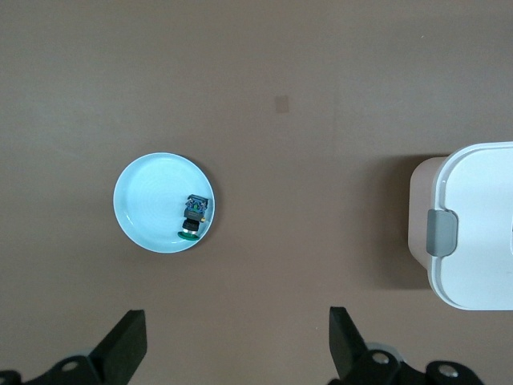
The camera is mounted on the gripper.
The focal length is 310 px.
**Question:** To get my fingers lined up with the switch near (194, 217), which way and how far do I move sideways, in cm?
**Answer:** Around 10.4 cm to the left.

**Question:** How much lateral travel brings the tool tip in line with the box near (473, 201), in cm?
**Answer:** From here, 29.7 cm to the right.

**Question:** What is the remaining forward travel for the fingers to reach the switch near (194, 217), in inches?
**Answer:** 15.1 in more.

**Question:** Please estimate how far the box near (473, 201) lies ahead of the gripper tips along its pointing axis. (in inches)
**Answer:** 10.0 in or so.

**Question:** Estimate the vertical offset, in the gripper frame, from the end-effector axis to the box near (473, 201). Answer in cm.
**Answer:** Shift 3.3 cm up.

